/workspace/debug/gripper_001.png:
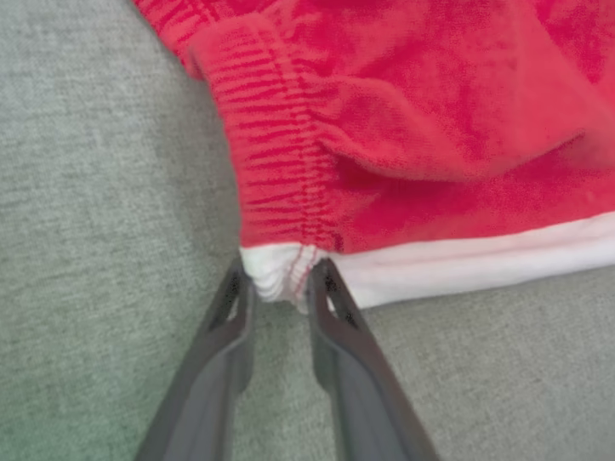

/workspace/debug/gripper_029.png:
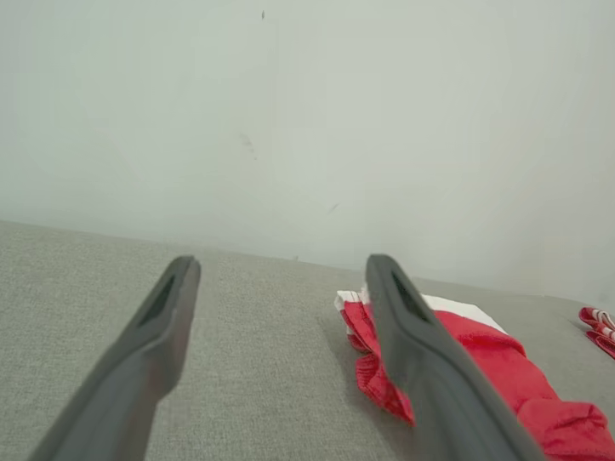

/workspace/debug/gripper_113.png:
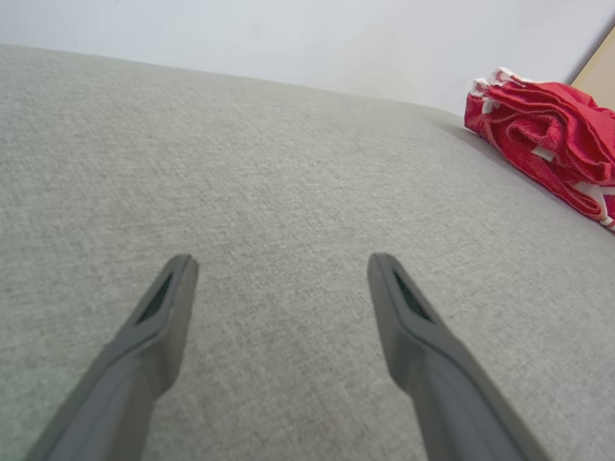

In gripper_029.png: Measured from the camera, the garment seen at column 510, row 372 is 309 mm away.
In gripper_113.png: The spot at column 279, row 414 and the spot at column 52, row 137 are 116 mm apart.
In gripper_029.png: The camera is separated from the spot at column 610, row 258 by 928 mm.
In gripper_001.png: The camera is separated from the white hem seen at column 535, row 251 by 161 mm.
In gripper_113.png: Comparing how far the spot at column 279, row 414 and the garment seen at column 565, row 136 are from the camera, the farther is the garment seen at column 565, row 136.
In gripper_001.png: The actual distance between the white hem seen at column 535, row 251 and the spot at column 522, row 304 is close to 20 mm.
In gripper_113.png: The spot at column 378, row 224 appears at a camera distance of 185 mm.
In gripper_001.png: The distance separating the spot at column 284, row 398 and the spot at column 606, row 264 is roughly 156 mm.
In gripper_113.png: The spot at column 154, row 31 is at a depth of 445 mm.
